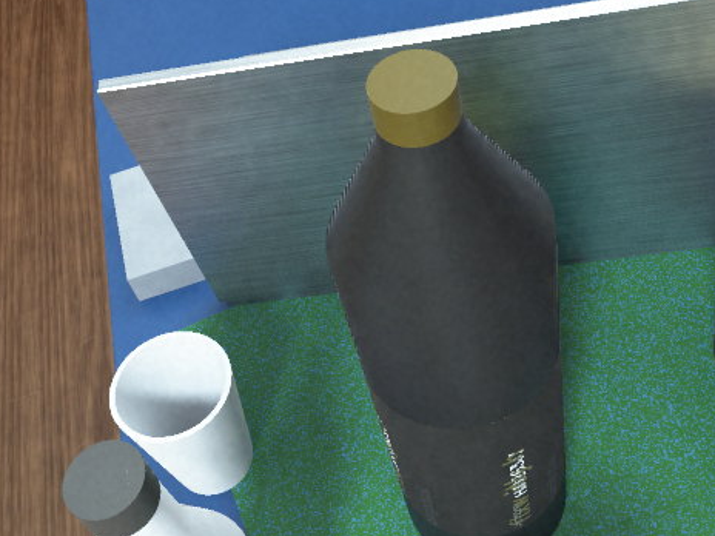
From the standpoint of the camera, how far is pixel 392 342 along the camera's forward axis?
390 mm

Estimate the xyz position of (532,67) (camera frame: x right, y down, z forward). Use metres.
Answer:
(0.084, -0.097, 0.498)

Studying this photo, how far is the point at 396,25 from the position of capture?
827 mm

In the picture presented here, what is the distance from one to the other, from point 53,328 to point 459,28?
4.581ft

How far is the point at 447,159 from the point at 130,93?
21.4 centimetres

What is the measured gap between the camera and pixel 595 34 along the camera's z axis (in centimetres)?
48.1

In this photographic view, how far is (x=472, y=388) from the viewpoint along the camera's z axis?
0.407 meters

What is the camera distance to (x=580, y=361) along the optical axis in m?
0.618

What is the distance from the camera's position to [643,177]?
58.1cm

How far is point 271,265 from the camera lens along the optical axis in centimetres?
64.4

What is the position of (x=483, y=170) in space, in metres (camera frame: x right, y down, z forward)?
(0.043, -0.034, 0.356)

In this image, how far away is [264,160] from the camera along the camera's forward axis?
55.1cm

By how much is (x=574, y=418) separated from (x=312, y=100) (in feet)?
0.783

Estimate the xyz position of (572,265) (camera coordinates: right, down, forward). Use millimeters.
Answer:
(136, -2, 659)

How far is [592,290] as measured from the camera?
2.119ft
